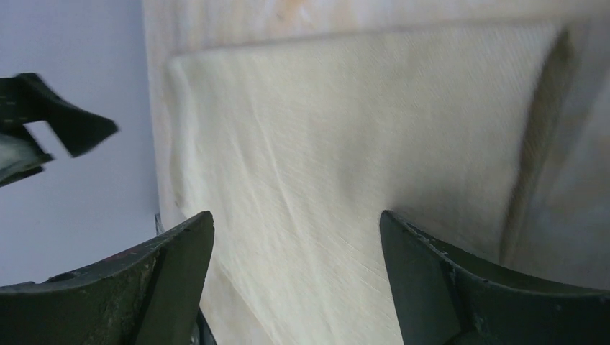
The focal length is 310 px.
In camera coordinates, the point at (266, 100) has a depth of 0.23 metres.
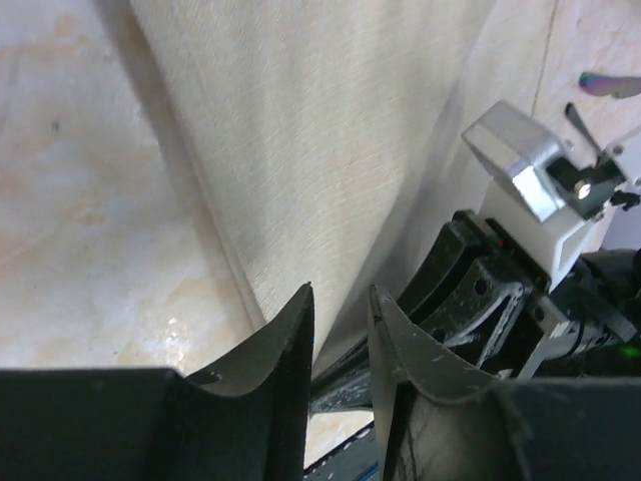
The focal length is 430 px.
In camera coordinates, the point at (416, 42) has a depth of 0.20 metres.
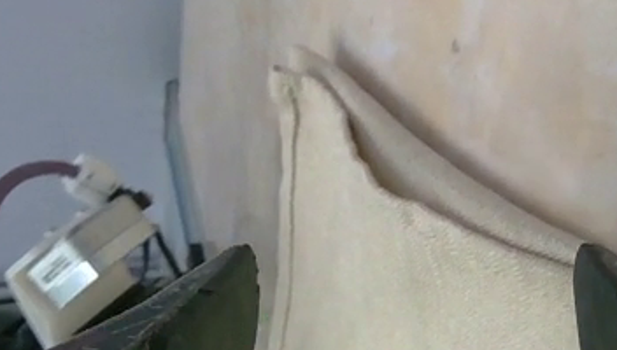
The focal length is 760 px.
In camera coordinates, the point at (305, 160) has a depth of 0.31 metres.
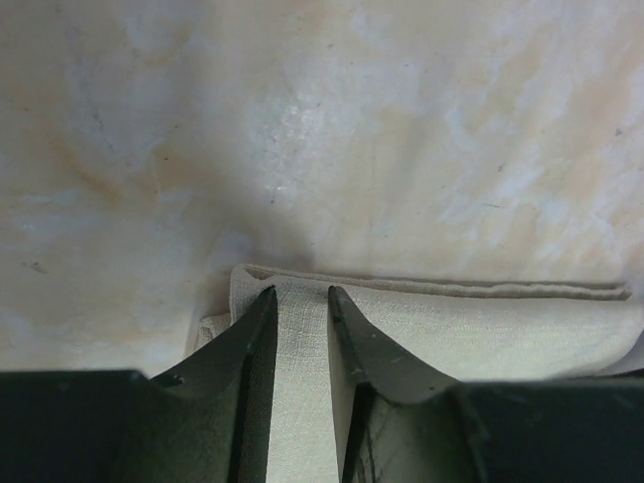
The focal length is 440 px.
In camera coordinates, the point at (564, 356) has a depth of 0.25 metres.
